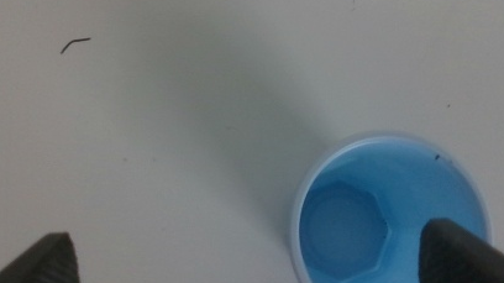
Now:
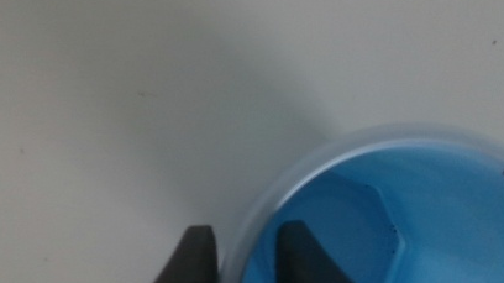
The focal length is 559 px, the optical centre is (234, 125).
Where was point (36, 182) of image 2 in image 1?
[162, 178]
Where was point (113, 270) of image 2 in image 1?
[205, 235]
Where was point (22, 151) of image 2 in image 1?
[155, 159]
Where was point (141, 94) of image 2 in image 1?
[227, 128]
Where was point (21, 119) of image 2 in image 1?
[155, 139]
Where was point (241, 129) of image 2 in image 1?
[287, 153]
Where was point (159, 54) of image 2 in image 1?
[239, 105]
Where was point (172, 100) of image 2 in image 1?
[245, 133]
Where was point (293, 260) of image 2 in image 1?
on the gripper
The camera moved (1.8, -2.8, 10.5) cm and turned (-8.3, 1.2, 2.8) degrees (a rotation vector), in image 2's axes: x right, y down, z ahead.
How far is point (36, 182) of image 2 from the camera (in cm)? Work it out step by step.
Match in image 1: (162, 178)
Lens distortion: small
Corrected for the turn = (162, 178) rotated by (8.3, -1.2, -2.8) degrees = (151, 101)
Disparity in x = 151 − 36 = 115 px
Pixels from centre = 151 − 234 = -83 px
Depth = (focal length × move right − pixels from centre × move ahead) ÷ disparity = (559 × 1.8 − (-83) × 10.5) ÷ 115 = (1006.2 − (-871.5)) ÷ 115 = 1877.7 ÷ 115 = 16.3 cm
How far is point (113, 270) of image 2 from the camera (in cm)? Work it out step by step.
Match in image 1: (205, 235)
Lens distortion: small
Corrected for the turn = (205, 235) rotated by (8.3, -1.2, -2.8) degrees = (197, 154)
Disparity in y = 154 − 270 = -116 px
Pixels from centre = 154 − 125 = 29 px
Depth = (focal length × move down − pixels from centre × move ahead) ÷ disparity = (559 × (-2.8) − 29 × 10.5) ÷ (-116) = (-1565.2 − 304.5) ÷ (-116) = -1869.7 ÷ (-116) = 16.1 cm
